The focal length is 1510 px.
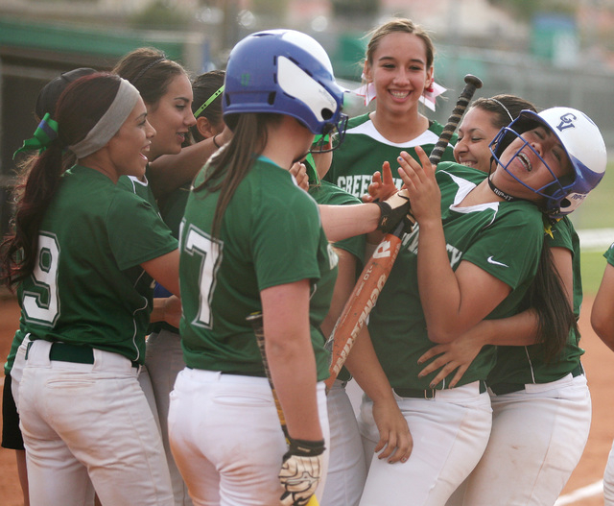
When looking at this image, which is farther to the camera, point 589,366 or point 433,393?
point 589,366

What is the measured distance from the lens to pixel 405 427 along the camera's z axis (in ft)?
18.0

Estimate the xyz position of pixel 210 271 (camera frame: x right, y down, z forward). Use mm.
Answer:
(-269, 51, 4219)

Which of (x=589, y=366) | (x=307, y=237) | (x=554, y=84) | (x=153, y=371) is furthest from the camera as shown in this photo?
(x=554, y=84)

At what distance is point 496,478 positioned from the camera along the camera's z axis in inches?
229

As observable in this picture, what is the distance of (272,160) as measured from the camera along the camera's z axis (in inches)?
167

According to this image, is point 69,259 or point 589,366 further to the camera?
point 589,366

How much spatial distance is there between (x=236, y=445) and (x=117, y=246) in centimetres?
147

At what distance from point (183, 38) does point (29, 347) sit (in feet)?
70.7

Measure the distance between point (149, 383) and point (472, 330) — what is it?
1.73 m

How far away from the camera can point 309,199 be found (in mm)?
4109

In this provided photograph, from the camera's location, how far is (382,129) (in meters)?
7.84

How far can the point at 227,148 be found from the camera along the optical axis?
14.2 ft

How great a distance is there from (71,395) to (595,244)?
36570 millimetres

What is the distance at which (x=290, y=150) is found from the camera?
4.34 meters

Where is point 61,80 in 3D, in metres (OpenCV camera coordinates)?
(-1.03, -0.73, 6.36)

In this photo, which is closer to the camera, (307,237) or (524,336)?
(307,237)

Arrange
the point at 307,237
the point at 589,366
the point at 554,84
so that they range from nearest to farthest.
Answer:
the point at 307,237, the point at 589,366, the point at 554,84

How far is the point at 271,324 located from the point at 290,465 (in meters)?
0.40

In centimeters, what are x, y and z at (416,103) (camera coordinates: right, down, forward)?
(57, -77, 782)

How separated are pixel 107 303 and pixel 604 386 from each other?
12525 millimetres

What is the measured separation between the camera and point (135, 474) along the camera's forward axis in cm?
549

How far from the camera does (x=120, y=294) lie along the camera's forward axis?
5.64 metres
